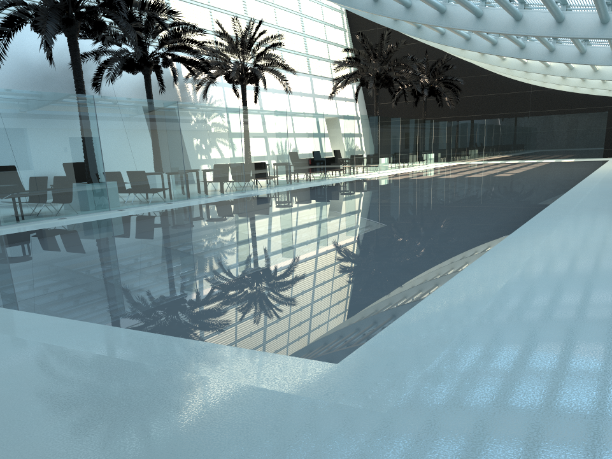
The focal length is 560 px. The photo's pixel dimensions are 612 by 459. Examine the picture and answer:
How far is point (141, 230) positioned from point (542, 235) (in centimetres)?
680

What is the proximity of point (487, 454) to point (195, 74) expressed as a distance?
72.8 ft

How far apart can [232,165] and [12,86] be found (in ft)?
25.2

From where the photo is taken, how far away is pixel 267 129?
784 inches

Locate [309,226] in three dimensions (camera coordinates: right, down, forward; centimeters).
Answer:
(6, -4, 993)

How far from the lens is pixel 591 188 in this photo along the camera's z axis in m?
14.7

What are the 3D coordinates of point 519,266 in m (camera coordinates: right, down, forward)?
(2.24, 0.39, 5.85)

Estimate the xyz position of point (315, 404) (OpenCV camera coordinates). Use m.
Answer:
(0.05, 0.88, 2.72)

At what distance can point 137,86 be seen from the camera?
78.4 feet

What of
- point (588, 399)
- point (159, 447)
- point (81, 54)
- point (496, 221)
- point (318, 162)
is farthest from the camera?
point (318, 162)

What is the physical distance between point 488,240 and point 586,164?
2451 centimetres

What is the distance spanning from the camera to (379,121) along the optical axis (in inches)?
1115

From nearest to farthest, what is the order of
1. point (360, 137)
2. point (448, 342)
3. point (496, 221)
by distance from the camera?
1. point (448, 342)
2. point (496, 221)
3. point (360, 137)

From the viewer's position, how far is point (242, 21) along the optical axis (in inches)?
1237

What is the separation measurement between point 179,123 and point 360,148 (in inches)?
475

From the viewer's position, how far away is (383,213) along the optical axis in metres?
11.4

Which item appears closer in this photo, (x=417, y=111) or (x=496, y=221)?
(x=496, y=221)

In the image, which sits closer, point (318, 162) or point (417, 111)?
point (318, 162)

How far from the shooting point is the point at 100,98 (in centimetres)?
1379

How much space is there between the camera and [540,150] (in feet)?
120

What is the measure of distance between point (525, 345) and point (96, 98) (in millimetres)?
12580

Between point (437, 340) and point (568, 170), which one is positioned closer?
point (437, 340)

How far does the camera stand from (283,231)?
9423 millimetres
